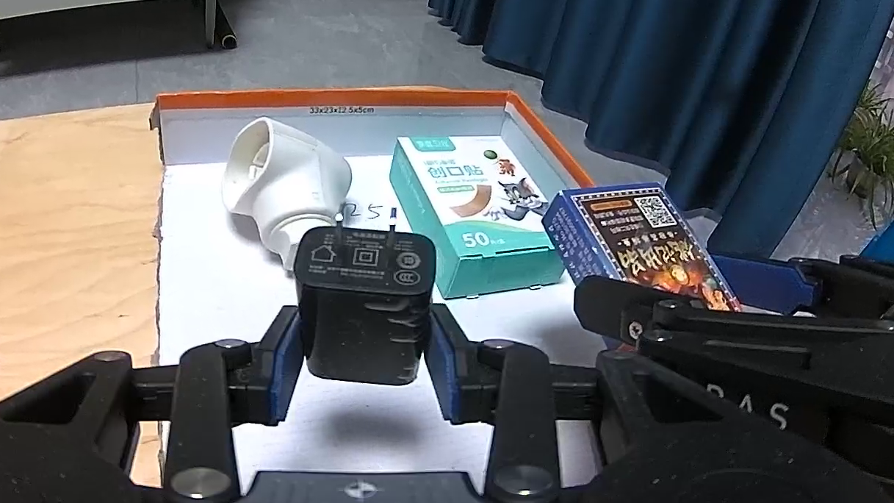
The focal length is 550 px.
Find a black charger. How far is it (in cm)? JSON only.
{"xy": [364, 283], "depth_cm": 13.1}
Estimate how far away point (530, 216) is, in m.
0.28
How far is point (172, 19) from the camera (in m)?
1.45
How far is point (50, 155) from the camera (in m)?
0.32
